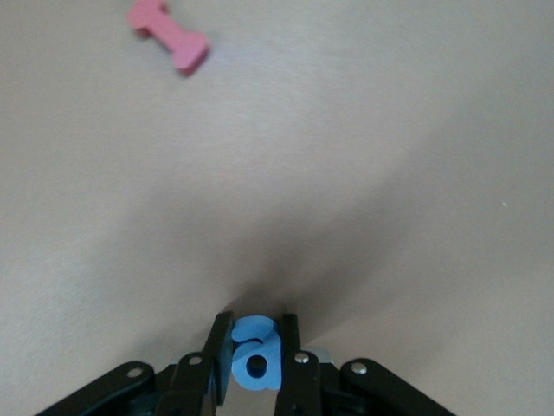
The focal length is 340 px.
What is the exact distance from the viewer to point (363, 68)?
14.5cm

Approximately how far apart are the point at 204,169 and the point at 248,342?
77 millimetres

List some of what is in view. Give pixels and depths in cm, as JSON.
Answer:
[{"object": "blue letter", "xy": [255, 355], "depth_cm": 14.3}, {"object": "pink letter", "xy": [169, 36], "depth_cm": 13.4}]

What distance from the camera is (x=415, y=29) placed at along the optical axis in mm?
144

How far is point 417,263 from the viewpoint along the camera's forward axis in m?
0.16

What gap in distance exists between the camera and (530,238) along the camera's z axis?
0.16 m

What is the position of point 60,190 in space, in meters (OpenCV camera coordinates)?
(-0.097, -0.008, 0.147)

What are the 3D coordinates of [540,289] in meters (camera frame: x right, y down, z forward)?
(0.126, 0.038, 0.160)

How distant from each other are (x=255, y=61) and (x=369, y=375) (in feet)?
0.42

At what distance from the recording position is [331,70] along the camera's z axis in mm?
145

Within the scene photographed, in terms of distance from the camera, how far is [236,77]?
0.14 metres

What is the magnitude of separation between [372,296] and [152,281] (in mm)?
102

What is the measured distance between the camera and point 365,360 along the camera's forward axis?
11.1 cm

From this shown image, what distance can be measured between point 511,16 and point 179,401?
0.19m

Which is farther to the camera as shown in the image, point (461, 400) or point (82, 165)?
point (461, 400)

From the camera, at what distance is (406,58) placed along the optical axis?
145 millimetres
